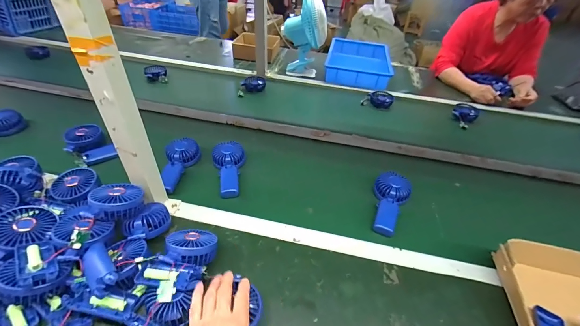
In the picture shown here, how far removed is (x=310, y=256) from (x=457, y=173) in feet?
2.090

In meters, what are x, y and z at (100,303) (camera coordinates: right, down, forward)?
(-0.282, 0.208, 0.406)

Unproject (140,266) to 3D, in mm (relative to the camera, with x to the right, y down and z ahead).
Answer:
(-243, 169, 446)

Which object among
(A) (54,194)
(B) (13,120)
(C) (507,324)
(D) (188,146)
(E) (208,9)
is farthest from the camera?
(E) (208,9)

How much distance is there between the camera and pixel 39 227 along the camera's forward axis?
1.547 ft

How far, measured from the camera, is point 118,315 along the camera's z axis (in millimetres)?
401

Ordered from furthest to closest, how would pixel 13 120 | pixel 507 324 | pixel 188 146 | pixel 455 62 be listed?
pixel 455 62, pixel 13 120, pixel 188 146, pixel 507 324

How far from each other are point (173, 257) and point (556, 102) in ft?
5.204

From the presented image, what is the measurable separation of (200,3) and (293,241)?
2.473m

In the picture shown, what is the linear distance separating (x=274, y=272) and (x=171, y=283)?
0.179 m

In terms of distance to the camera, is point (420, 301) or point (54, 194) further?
point (54, 194)

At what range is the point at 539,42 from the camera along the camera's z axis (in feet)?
3.870

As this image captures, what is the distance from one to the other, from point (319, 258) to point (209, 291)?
0.706ft

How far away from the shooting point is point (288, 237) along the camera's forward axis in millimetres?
567

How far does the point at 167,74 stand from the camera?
3.736ft

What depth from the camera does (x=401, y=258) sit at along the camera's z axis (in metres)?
0.550

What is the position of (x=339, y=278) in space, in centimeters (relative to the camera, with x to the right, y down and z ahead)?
(9.2, 21.2, 50.4)

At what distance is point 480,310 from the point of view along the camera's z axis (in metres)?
0.476

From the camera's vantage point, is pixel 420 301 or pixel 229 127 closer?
pixel 420 301

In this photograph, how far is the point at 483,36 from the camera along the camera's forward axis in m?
1.226

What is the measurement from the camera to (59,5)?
35.2 cm

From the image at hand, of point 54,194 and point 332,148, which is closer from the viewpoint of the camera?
point 54,194

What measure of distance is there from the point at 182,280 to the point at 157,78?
0.928 m
